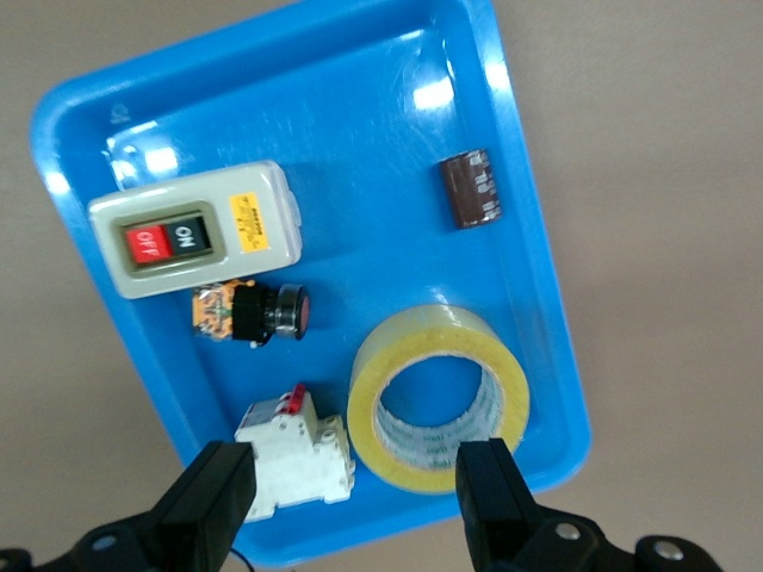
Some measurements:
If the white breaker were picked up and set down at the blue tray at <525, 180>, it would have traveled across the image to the right.
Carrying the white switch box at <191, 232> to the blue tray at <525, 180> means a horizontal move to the right in the frame.
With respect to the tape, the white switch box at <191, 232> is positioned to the left in the frame.
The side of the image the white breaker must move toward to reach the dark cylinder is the right.
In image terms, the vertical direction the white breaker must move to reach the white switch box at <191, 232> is up.
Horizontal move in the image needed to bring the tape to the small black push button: left.
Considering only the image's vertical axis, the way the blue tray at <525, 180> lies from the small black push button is up.
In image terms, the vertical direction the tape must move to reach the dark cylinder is up.
